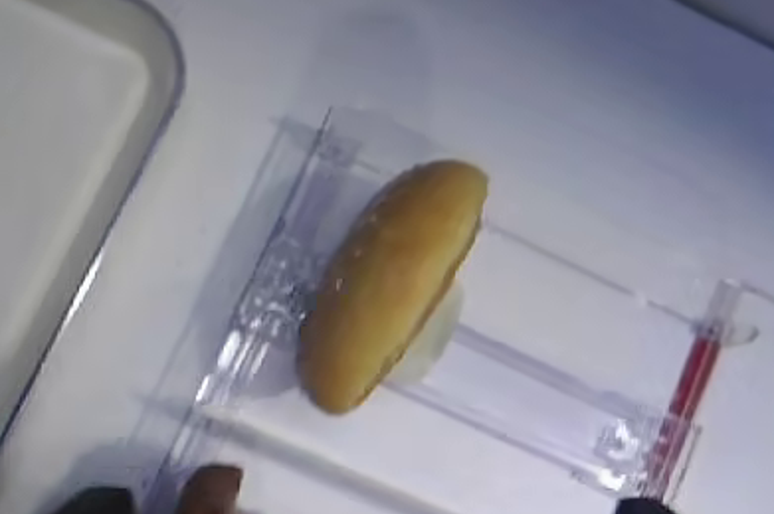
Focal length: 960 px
[request] I'm curious how long the bun at (400, 256) is.
[A] 5.3 cm
[B] 3.3 cm
[C] 8.6 cm
[reply] C
[request] What distance separates the bun at (400, 256) from the camera?
[A] 28.2 cm
[B] 16.2 cm
[reply] A
